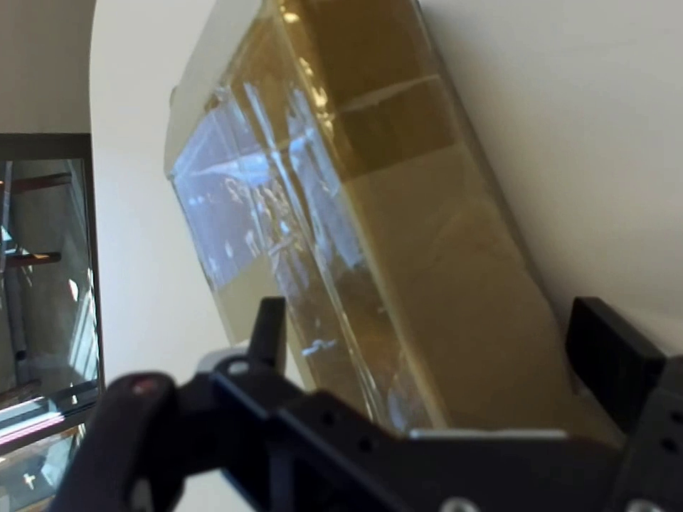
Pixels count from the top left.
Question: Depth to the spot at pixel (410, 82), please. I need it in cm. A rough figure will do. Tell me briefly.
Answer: Estimated at 15 cm.

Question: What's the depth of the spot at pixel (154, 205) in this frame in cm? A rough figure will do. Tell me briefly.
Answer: Maybe 36 cm.

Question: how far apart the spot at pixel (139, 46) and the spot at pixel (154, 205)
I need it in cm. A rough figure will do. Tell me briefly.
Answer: Approximately 10 cm.

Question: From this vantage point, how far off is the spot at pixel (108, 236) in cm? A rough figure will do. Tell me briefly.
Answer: 42 cm from the camera.

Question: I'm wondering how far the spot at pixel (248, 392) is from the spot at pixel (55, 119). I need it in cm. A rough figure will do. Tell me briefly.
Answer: Around 158 cm.

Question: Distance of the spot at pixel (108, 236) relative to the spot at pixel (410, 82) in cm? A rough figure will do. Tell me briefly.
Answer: About 34 cm.

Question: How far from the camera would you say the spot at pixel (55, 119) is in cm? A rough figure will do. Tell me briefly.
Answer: About 142 cm.

